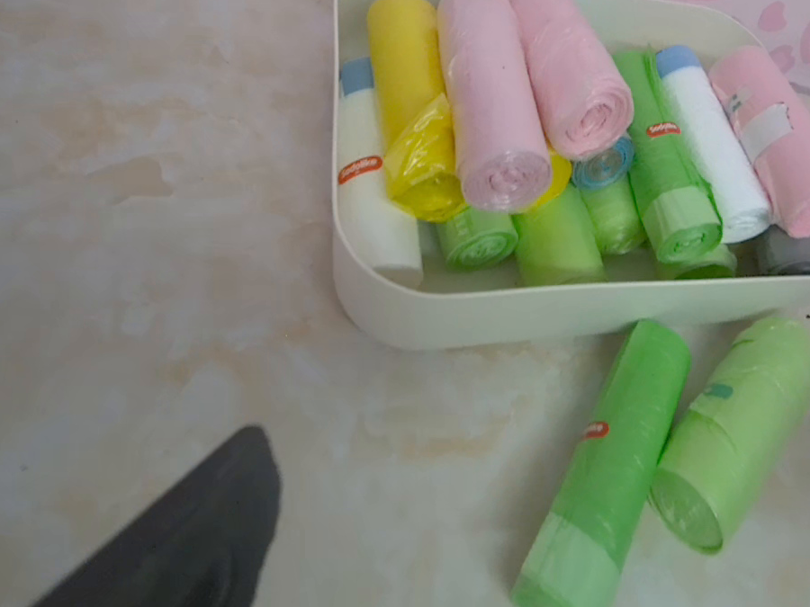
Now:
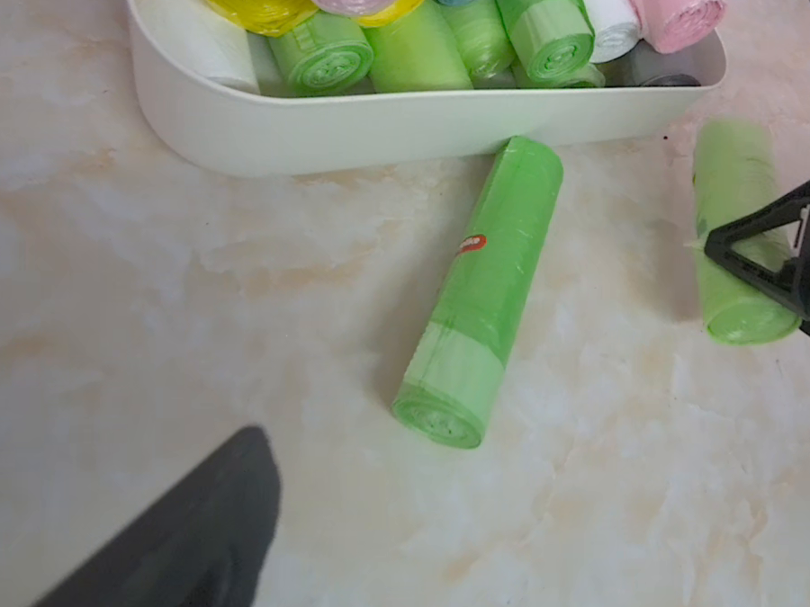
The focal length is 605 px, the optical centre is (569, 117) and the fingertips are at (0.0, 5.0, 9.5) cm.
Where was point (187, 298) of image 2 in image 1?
[351, 457]
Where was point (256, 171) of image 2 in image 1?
[412, 345]
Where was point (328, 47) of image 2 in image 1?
[480, 233]
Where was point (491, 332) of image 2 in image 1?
[607, 531]
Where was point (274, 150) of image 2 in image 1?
[426, 331]
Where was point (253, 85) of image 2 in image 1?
[416, 269]
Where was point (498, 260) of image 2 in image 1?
[618, 451]
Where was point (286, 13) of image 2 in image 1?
[449, 203]
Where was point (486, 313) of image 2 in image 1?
[603, 509]
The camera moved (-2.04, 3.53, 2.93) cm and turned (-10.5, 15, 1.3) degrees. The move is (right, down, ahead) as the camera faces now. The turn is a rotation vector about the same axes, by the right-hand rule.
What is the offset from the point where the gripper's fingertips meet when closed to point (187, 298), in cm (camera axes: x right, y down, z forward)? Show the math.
Same point in image 1: (351, 457)
Lens distortion: small, but non-square pixels can throw off triangulation
Estimated depth ≈ 24.9 cm
Right of the camera ≈ -15.7 cm
Down from the camera ≈ 7.0 cm
Offset = (right, down, depth) - fingertips = (-15.7, 7.0, 24.9) - (0.0, 5.0, 9.5) = (-15.7, 2.0, 15.4) cm
Between the fingers? no
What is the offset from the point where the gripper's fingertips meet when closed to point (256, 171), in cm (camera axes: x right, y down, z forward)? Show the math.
Same point in image 1: (412, 345)
Lens distortion: small, but non-square pixels can throw off triangulation
Estimated depth ≈ 27.2 cm
Right of the camera = (x - centre x) × depth / focal length = (256 - 569) × 27.2 / 605 = -14.1 cm
Down from the camera = (y - centre y) × depth / focal length = (171 - 117) × 27.2 / 605 = 2.4 cm
Offset = (right, down, depth) - fingertips = (-14.1, 2.4, 27.2) - (0.0, 5.0, 9.5) = (-14.1, -2.6, 17.7) cm
Between the fingers? no
